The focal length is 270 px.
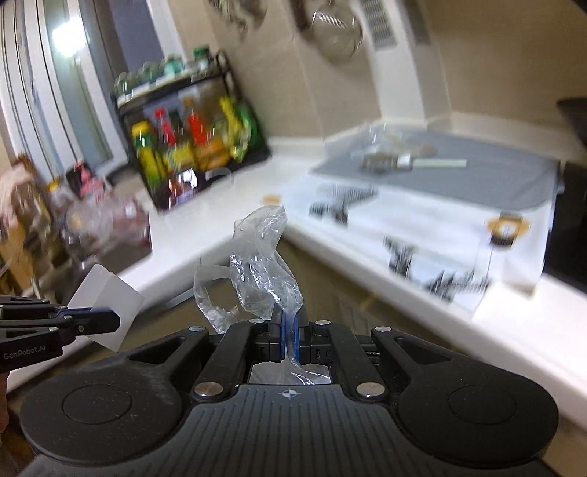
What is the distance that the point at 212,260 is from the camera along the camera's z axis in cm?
46.5

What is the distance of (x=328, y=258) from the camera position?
374 millimetres

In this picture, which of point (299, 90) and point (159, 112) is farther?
point (159, 112)

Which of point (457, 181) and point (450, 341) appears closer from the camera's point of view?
point (450, 341)

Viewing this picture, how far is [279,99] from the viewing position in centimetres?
69.9

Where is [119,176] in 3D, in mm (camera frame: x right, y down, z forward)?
(-650, -260, 878)

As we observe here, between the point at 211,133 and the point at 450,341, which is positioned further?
the point at 211,133

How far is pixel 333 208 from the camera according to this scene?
394 millimetres

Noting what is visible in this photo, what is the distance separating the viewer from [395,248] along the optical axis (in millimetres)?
286

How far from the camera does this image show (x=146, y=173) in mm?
724

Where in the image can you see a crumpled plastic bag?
[262,272]

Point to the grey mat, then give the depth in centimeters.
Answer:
[488,173], 38.2 centimeters

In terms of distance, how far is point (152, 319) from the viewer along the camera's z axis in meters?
0.450

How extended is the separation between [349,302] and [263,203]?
0.799 ft

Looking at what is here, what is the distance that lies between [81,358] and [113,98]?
0.755m

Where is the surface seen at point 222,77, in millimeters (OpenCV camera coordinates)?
(-250, -617, 856)

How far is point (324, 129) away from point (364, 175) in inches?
7.76

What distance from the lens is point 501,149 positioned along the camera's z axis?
0.431 meters

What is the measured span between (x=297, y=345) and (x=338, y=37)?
68.5 cm
